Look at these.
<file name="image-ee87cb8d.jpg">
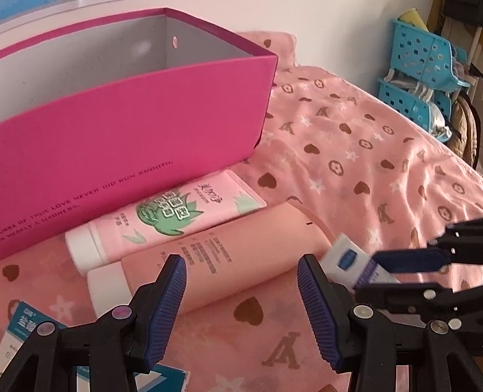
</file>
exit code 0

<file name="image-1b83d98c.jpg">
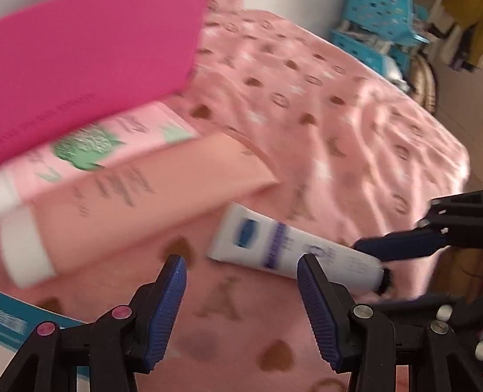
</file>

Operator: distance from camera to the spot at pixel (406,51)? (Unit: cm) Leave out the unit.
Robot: 77.0
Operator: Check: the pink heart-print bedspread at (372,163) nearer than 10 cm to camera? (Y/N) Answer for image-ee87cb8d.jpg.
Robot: N
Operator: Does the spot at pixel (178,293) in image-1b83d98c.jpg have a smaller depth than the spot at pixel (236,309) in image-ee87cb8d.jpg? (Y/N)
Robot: Y
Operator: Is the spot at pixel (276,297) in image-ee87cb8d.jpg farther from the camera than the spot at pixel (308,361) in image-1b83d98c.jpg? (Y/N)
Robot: Y
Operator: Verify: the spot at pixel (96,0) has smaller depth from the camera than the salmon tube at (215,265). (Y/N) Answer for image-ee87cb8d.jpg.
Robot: N
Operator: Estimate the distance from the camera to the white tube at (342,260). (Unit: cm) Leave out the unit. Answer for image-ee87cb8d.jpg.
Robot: 15.8
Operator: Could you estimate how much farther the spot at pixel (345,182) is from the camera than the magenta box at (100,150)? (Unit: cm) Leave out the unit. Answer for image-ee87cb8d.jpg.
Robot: 8.8
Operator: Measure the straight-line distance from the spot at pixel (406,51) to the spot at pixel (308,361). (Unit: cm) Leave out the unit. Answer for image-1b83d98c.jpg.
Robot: 107.8
